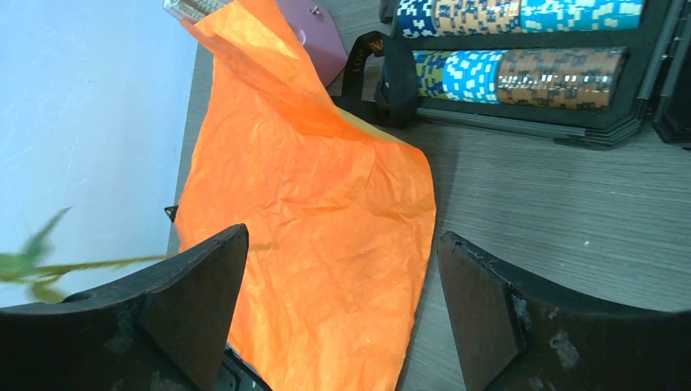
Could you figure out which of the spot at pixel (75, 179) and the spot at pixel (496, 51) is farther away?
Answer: the spot at pixel (75, 179)
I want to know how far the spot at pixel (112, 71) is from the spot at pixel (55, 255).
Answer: 37.5 centimeters
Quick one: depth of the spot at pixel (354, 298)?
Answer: 38.7 centimeters
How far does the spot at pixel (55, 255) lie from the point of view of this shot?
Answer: 67.2 centimeters
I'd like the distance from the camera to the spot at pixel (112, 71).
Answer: 68.7 centimeters
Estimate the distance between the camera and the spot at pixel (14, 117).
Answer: 60.0 centimeters
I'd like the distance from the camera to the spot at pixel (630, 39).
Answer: 21.2 centimeters
